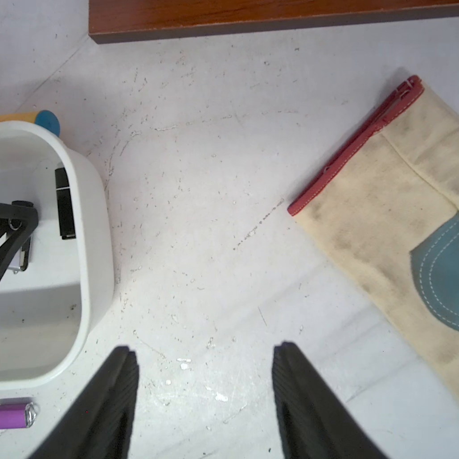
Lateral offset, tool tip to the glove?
Something like 17.4 cm to the right.

